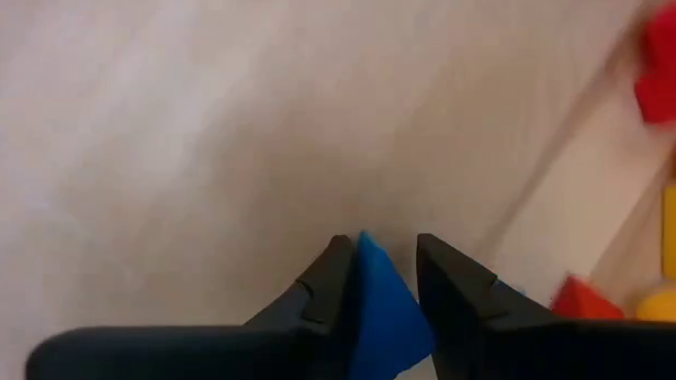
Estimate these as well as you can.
Prompt: Is pixel [431, 236] more remote from the camera than pixel [639, 214]? Return JSON.
Response: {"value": false}

Prompt: need distance pixel [268, 144] to pixel [453, 110]
Measure in centimeters. Return JSON.
Response: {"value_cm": 5.9}

Prompt: Can you tell if pixel [486, 151] is more than 30 cm away from the camera? Return JSON.
Response: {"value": false}

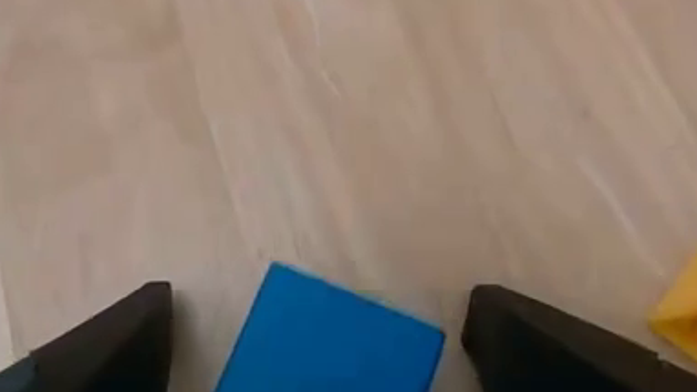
Prompt: need distance pixel [212, 33] to pixel [70, 90]
Measure in centimeters. Return JSON.
Response: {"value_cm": 3.1}

Prompt: Can you tell if pixel [212, 33] is more than 8.3 cm away from the camera? Return JSON.
Response: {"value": true}

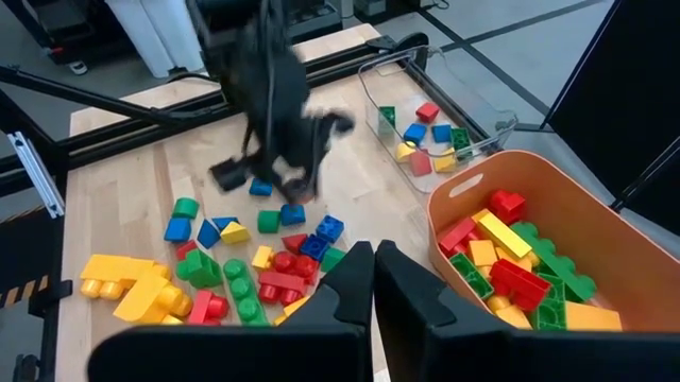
Prompt: need distance pixel [656, 206] to pixel [537, 31]
Measure in centimeters. Return JSON.
Response: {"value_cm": 146.9}

Prompt: Can you tell if pixel [188, 81] is more than 200 cm away from the camera? Return JSON.
Response: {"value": false}

